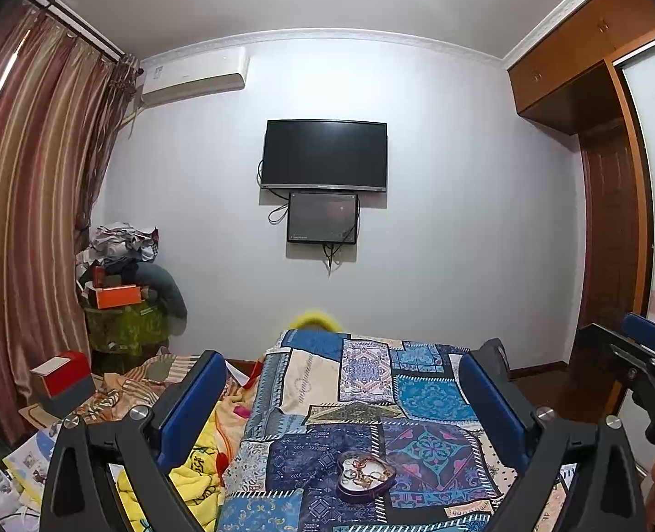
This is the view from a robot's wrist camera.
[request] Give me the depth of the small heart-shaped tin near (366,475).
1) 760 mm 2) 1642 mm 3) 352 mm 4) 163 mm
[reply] 3
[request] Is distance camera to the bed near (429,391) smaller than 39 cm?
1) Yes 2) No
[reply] 2
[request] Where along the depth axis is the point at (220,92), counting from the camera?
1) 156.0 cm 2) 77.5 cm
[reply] 1
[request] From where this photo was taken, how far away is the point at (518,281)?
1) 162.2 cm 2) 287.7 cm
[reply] 1
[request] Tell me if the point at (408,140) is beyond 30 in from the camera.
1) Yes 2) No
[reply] 1
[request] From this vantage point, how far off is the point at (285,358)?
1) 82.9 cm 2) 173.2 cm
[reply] 1
